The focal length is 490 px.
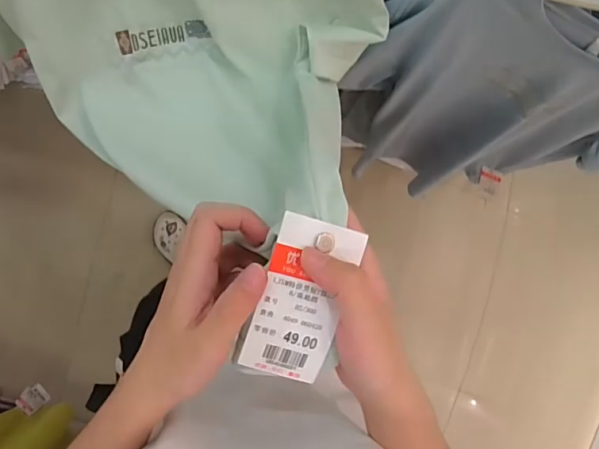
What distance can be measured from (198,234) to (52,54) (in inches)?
15.55

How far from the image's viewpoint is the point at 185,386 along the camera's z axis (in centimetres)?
25.8

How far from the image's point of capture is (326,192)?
25.5 cm

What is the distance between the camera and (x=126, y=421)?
0.268 m

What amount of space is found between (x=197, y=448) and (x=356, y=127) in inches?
29.27

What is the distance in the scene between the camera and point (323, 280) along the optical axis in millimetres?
239

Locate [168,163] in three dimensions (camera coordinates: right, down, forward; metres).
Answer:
(-0.118, -0.059, 0.444)

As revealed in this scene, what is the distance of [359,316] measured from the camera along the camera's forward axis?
238mm

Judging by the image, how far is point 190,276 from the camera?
262 mm

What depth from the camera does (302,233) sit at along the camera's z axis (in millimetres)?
245

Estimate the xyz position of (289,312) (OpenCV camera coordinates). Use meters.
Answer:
(-0.005, 0.046, 0.254)

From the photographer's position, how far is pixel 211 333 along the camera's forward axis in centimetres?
24.7

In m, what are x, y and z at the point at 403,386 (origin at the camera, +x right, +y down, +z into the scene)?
(0.062, 0.089, 0.265)

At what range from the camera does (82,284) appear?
131.4 cm
